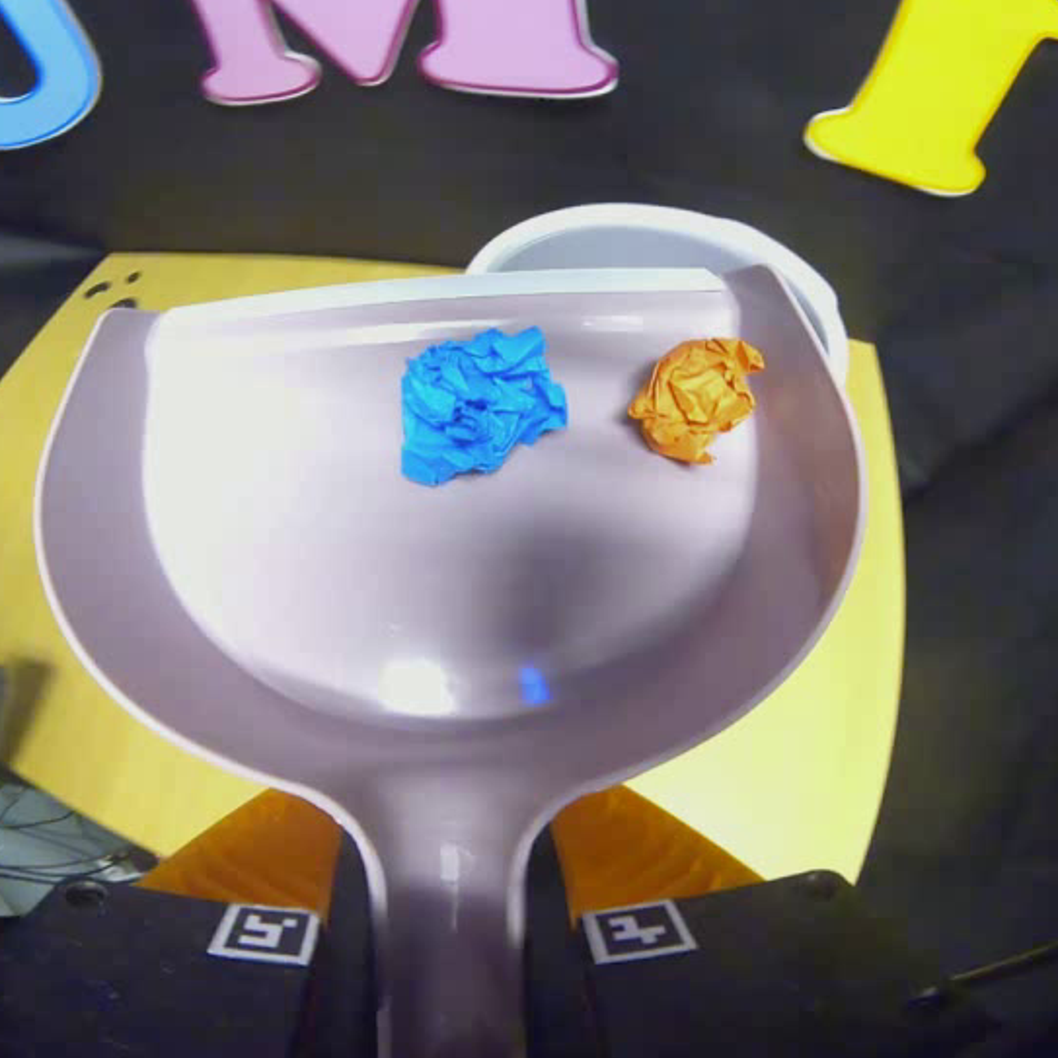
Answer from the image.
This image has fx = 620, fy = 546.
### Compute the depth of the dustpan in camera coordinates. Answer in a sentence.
The range from the camera to the dustpan is 0.162 m.

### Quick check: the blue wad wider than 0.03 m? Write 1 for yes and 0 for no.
1

